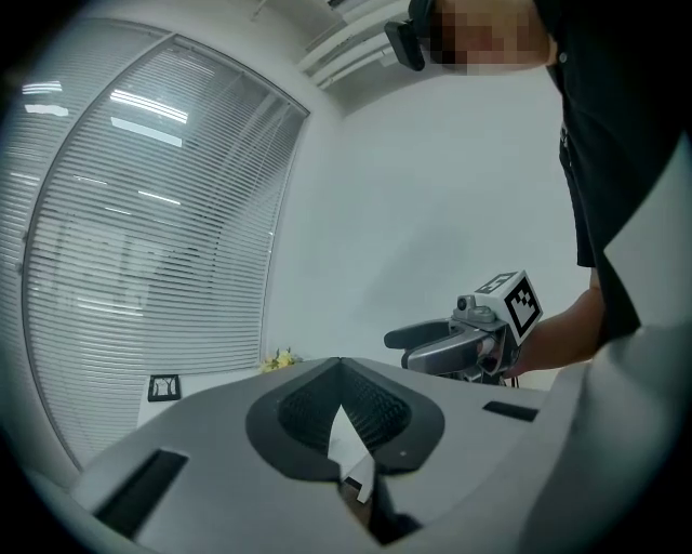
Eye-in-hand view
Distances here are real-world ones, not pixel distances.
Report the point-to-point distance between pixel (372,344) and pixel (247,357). 24 inches
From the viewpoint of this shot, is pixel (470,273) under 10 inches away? no
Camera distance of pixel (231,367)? 24 inches
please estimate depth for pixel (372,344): 27 inches
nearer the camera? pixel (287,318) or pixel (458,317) pixel (458,317)
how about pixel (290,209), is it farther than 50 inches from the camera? no
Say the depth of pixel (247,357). 27 inches
